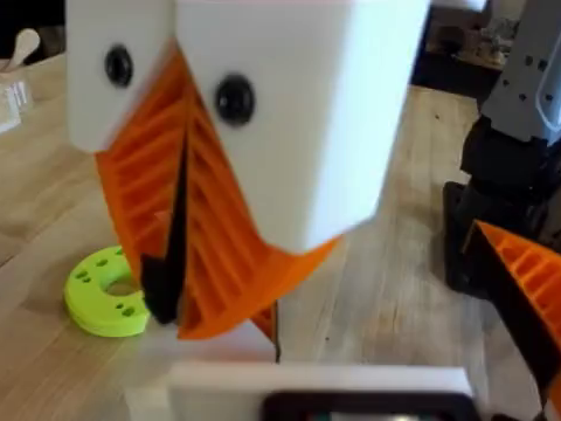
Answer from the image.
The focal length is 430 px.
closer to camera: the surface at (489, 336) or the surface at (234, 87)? The surface at (234, 87).
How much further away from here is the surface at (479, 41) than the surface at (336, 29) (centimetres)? 180.6 cm.
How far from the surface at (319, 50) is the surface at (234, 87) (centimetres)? 1.9 cm.
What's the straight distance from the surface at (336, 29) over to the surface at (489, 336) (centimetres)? 37.1 cm.
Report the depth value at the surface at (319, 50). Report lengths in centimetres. 7.7 cm.
